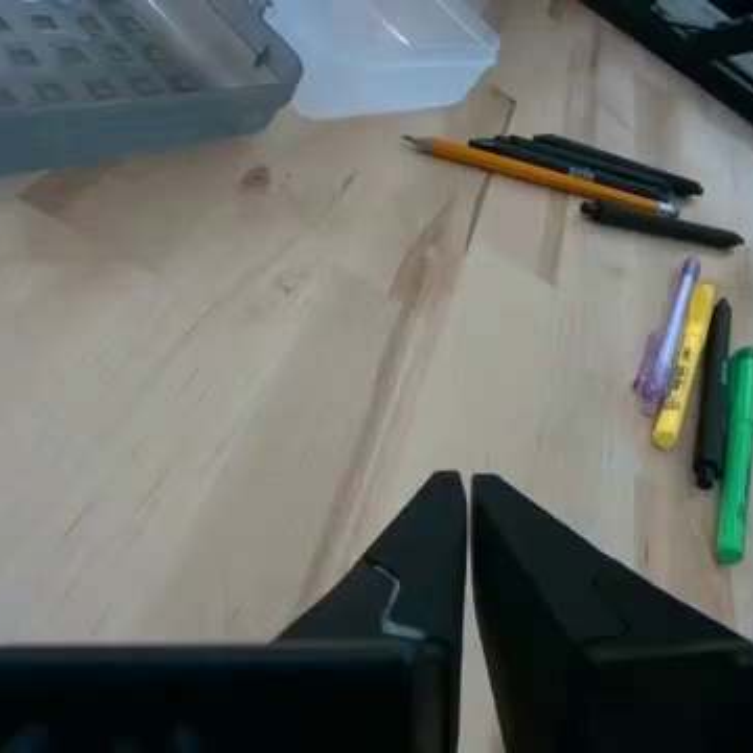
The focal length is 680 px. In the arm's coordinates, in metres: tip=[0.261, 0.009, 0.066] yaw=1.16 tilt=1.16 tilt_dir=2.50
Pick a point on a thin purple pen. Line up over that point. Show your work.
Thin purple pen: pixel (664, 354)
Going straight down, the gripper lands at: (309, 651)
Error right in the image ~ 0.145 m
Error up in the image ~ 0.150 m
Image right, in the arm's axes = (cos(yaw), sin(yaw)) = (cos(1.16), sin(1.16)) = (0.399, 0.917)
Image up, in the arm's axes = (-sin(yaw), cos(yaw)) = (-0.917, 0.399)
Move = error right * image right + error up * image up = 0.145 * (0.399, 0.917) + 0.150 * (-0.917, 0.399) = (-0.080, 0.193) m
New position = tip + move = (0.261, 0.009) + (-0.080, 0.193) = (0.181, 0.202) m
Distance to move = sqrt((-0.080)**2 + 0.193**2) = 0.209 m
Lined up before moving (within 0.02 m)? 0.209 >= 0.02, so no
